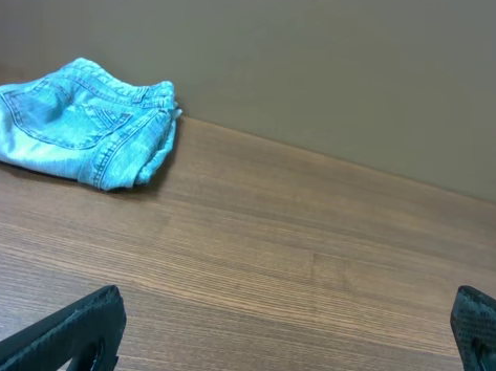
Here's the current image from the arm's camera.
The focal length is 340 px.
is the blue garment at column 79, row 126 more right than the gripper fingers -> no
How much distance separates the camera from the blue garment? Tell me briefly. -> Looks like 16.7 inches.
